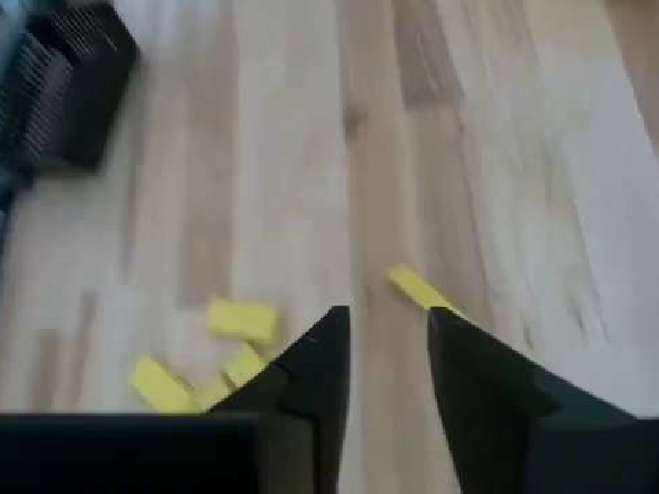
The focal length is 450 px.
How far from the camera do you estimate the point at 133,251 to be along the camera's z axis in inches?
13.59

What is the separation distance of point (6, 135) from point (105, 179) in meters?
0.101

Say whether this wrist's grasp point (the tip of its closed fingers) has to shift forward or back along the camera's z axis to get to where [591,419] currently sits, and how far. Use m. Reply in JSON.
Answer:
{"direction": "back", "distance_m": 0.054}

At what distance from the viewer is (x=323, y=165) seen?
307 mm

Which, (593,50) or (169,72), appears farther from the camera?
(169,72)

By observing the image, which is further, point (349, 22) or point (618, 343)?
point (349, 22)

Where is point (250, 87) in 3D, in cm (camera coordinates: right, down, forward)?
(-6.2, -12.7, 35.6)

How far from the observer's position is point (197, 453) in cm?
3.5

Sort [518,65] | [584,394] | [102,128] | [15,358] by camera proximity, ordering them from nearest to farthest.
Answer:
[584,394]
[518,65]
[15,358]
[102,128]

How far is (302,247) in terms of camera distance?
0.293 meters

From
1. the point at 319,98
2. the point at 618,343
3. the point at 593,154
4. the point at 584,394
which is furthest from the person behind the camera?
the point at 319,98

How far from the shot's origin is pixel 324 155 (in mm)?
309

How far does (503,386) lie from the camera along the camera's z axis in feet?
0.212

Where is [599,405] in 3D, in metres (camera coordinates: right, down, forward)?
(0.037, 0.022, 0.059)

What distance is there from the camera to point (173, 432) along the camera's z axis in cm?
3.5

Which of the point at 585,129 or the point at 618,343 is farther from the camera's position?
the point at 585,129

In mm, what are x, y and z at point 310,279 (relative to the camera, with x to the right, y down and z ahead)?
(-11, 20, 283)

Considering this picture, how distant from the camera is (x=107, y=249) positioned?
0.357 meters

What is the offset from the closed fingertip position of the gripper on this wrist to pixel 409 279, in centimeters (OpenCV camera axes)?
(3.1, 0.0, 14.7)

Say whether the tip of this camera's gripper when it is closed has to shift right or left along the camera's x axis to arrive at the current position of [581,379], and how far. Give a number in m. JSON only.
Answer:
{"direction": "right", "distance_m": 0.109}

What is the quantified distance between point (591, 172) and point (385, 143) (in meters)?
0.124

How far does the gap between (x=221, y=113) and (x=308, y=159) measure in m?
0.095

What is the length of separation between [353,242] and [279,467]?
0.785 feet

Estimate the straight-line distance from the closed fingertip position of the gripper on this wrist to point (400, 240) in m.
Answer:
0.164

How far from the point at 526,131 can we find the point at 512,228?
0.063m

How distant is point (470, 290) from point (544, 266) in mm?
41

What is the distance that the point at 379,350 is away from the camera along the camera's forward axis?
0.830ft
